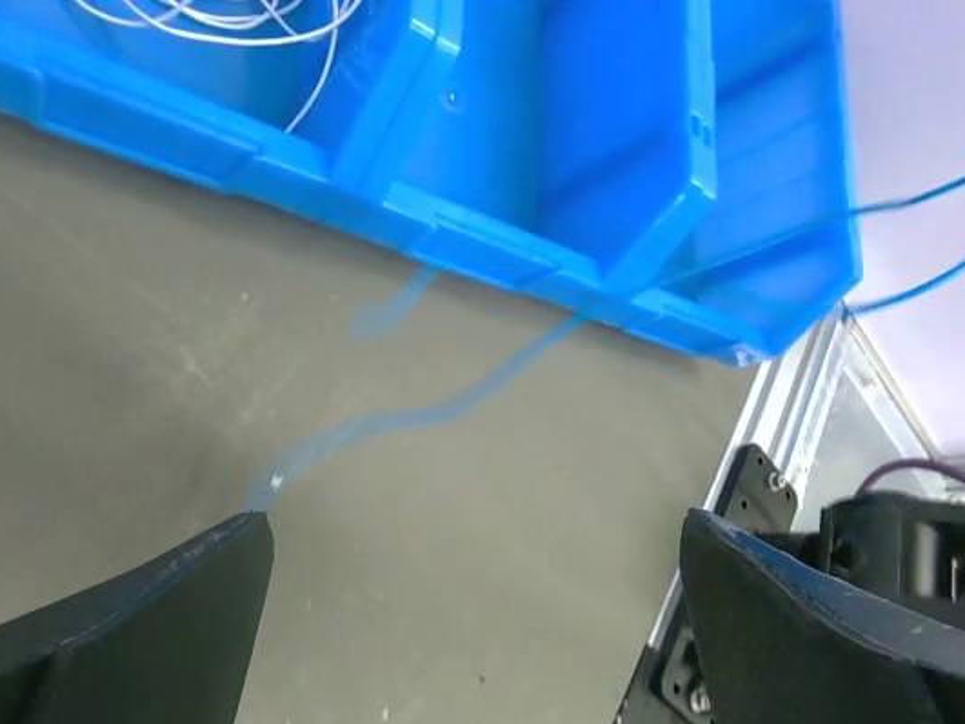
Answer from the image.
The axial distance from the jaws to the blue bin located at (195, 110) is 6.7 inches.
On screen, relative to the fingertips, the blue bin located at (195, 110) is higher.
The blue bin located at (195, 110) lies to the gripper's left.
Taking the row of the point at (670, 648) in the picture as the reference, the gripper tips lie above it.
